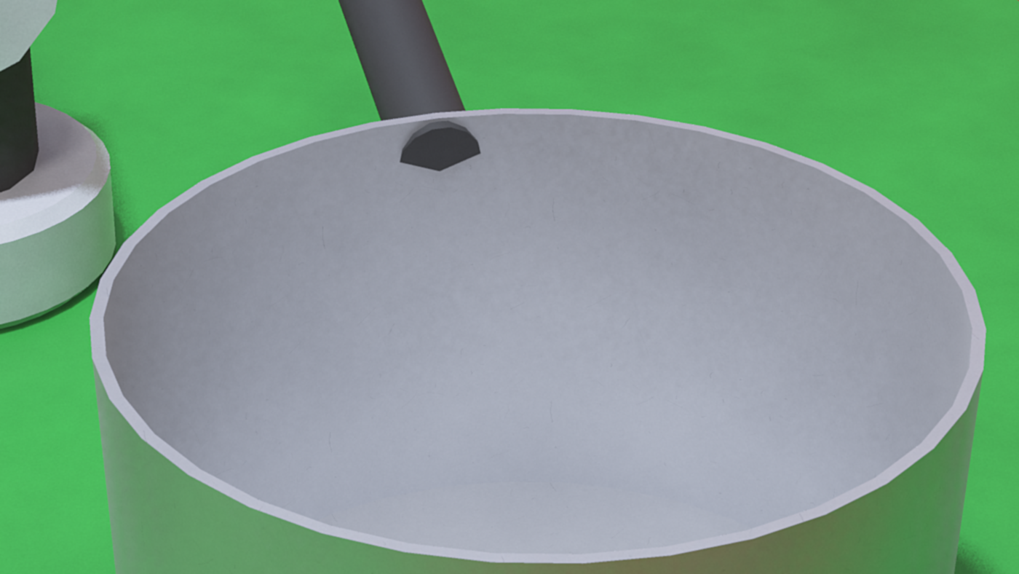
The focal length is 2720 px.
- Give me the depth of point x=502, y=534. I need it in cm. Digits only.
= 72.8
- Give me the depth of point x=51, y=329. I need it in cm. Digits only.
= 82.6
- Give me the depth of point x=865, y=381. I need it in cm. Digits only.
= 67.9
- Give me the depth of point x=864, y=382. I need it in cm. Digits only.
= 67.9
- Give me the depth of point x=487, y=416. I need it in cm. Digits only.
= 73.9
